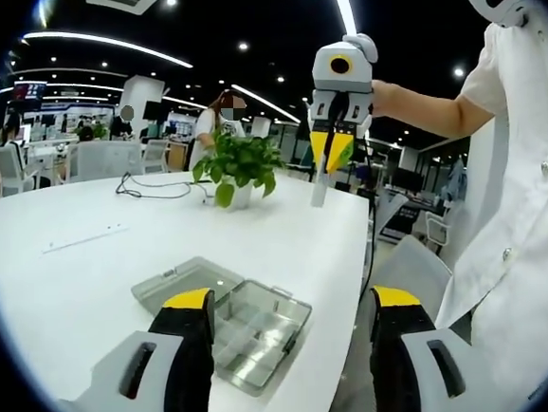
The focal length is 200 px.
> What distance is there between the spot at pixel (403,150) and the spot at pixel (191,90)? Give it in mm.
6372 mm
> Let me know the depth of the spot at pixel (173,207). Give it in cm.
64.9 cm
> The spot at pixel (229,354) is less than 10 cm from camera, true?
no
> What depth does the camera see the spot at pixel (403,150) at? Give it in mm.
4650 mm
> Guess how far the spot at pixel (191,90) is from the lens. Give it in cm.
481.8 cm
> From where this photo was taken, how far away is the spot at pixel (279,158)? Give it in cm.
75.2 cm
